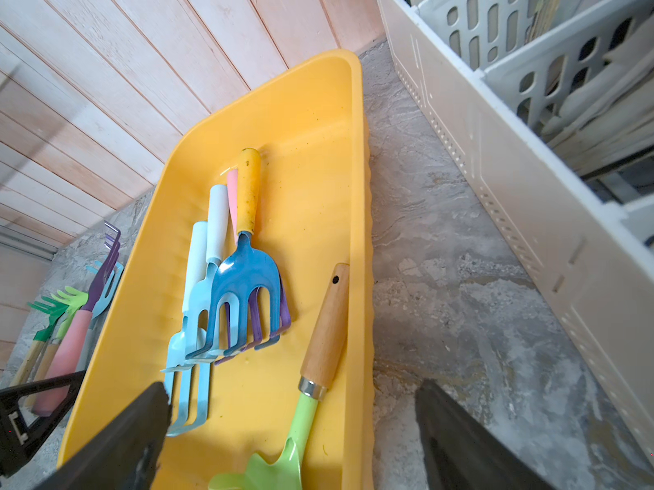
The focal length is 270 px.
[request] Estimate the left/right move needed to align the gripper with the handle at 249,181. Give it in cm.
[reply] Around 5.2 centimetres to the left.
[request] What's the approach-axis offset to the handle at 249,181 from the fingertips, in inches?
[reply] I'd say 9.1 inches.
